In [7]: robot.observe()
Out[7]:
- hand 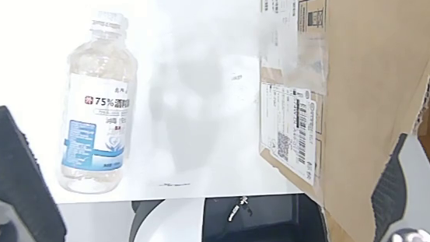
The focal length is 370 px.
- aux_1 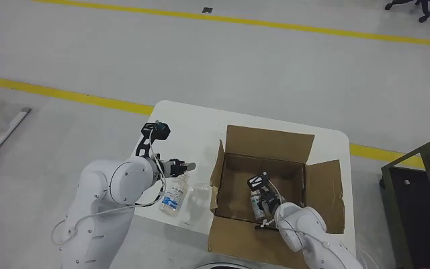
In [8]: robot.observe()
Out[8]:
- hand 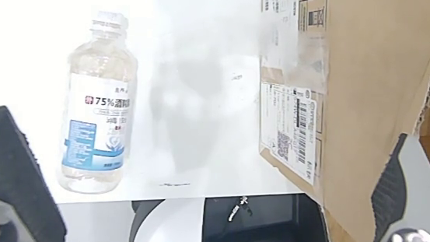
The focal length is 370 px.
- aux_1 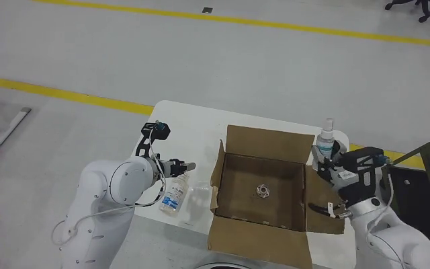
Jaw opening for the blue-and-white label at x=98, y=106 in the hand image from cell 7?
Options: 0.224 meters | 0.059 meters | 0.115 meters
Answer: 0.059 meters
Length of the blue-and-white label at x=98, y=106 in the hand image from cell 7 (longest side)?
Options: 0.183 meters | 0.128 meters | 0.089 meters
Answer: 0.089 meters
